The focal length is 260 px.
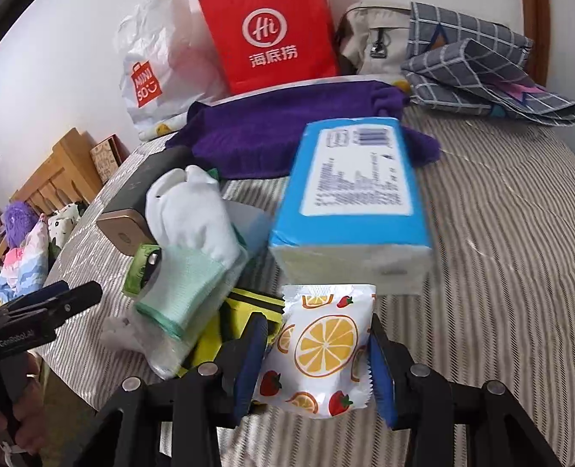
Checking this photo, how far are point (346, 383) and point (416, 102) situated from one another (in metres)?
0.413

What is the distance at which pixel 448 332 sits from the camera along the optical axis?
13.8 centimetres

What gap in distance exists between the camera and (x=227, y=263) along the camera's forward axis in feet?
0.560

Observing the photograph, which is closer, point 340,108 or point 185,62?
point 340,108

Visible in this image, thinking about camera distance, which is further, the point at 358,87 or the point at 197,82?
the point at 197,82

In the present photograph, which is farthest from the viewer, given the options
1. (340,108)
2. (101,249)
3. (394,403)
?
(340,108)

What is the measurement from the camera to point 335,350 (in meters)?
0.092

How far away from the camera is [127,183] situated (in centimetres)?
26.8

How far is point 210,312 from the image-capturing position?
158 millimetres

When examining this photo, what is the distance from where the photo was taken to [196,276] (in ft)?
0.543

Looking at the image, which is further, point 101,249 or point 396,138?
point 101,249

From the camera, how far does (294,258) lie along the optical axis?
0.149 m

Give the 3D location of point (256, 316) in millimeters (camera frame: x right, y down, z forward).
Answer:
(-13, 35, 107)

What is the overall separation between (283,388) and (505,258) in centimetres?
19.2

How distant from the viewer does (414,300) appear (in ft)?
0.527

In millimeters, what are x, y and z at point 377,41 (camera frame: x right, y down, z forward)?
(153, -361, 369)

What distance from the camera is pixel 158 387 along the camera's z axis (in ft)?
0.226

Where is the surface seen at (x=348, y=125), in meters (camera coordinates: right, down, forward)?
(0.053, -0.098, 0.218)

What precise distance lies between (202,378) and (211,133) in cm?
44.7

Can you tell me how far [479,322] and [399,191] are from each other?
0.105 meters

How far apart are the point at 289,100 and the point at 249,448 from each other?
1.526ft

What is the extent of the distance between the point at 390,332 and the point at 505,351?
3.34 inches

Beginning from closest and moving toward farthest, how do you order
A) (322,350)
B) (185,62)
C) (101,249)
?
(322,350) → (101,249) → (185,62)
